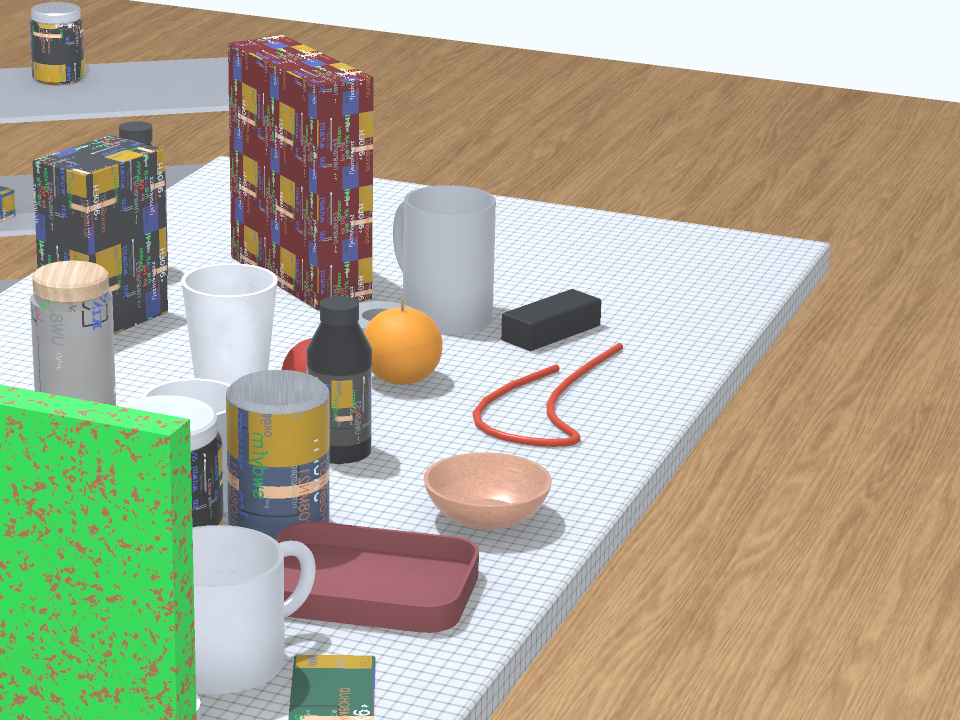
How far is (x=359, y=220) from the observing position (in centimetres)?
227.3

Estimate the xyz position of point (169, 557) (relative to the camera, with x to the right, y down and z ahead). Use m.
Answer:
(-0.141, 0.089, 1.160)

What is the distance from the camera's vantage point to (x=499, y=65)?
21.355ft

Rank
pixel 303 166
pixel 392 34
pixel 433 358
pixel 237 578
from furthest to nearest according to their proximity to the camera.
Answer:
pixel 392 34, pixel 303 166, pixel 433 358, pixel 237 578

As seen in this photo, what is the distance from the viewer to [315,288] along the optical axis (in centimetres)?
227.5

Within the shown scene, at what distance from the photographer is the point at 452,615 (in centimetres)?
173.5

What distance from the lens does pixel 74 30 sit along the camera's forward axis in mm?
3460

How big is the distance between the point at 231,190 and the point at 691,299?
1.435ft

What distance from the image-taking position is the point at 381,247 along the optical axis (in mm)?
2438

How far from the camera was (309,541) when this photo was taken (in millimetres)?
1844

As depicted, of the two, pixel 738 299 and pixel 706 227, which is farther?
pixel 706 227

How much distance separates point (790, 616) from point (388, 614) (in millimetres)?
2129

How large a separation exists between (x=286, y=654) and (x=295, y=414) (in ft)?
0.626

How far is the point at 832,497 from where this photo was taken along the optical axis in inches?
164.15

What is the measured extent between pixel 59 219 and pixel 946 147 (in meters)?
4.057

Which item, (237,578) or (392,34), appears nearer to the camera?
(237,578)

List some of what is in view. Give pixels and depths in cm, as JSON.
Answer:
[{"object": "can", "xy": [277, 450], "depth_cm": 181.4}, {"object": "jar", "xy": [73, 331], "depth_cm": 193.1}]

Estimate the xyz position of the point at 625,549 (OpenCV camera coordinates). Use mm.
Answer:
(226, 294, 3977)
